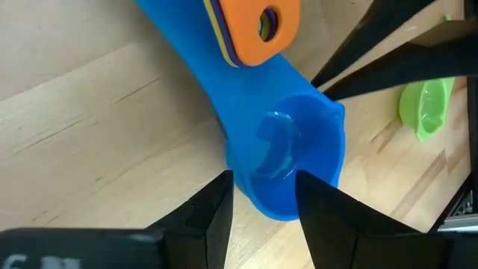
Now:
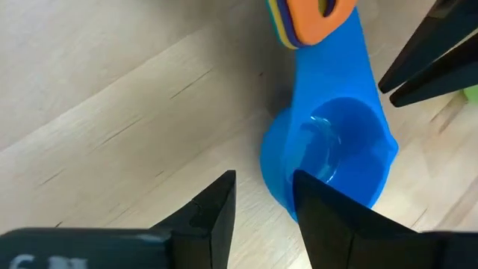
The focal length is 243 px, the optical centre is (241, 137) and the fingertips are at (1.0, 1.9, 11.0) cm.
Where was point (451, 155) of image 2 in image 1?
[389, 170]
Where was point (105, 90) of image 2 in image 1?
[37, 89]
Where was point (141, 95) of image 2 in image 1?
[79, 97]
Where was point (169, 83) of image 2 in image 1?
[111, 88]
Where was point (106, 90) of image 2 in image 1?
[38, 88]
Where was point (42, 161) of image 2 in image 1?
out of view
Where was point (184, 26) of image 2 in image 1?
[127, 34]
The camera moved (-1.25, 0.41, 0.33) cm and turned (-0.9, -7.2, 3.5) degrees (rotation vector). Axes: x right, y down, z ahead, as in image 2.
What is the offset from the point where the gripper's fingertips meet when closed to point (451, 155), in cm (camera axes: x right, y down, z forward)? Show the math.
In image 1: (389, 170)
Lens distortion: small, but the shift is too small to rely on once the turn is undone
Estimated depth: about 20.8 cm
Right of the camera: about 18.3 cm
Down from the camera: about 1.6 cm
Offset = (right, down, depth) - fingertips = (18.3, 1.6, 20.8) - (1.0, 1.9, 11.0) = (17.3, -0.3, 9.8) cm
Is that point where the fingertips would close? no
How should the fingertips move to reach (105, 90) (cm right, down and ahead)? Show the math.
In image 1: (37, 89)
Lens distortion: small, but the shift is too small to rely on once the turn is undone
Estimated depth: about 9.9 cm
Right of the camera = (x - centre x) * depth / focal length = (105 - 241) * 9.9 / 243 = -5.5 cm
Down from the camera = (y - centre y) * depth / focal length = (90 - 137) * 9.9 / 243 = -1.9 cm
Offset = (right, down, depth) - fingertips = (-5.5, -1.9, 9.9) - (1.0, 1.9, 11.0) = (-6.5, -3.8, -1.1) cm
Is that point where the fingertips would close? no
